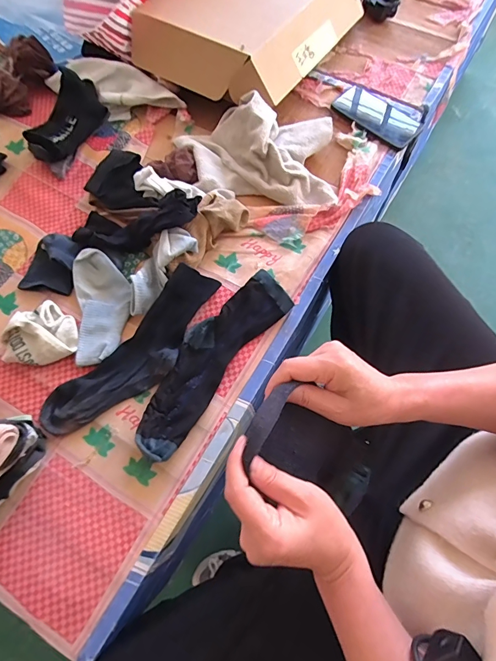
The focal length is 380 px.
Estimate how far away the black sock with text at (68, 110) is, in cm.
66.6
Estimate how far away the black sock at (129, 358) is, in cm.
52.3
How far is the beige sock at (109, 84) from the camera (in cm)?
70.1
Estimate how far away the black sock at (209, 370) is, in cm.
52.3
